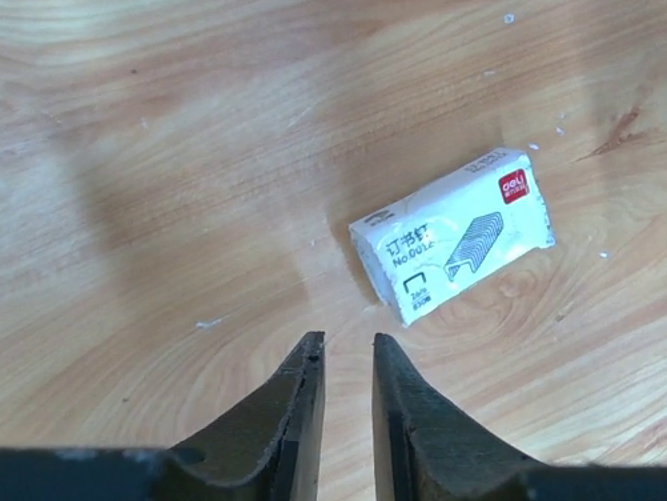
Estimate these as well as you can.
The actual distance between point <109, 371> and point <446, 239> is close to ten centimetres.
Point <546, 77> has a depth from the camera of eighteen centimetres.
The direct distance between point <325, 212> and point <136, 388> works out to seven centimetres.
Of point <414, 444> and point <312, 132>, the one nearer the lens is point <414, 444>.
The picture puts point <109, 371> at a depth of sixteen centimetres.
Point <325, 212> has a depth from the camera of seventeen centimetres.
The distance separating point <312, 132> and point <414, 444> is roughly ten centimetres.
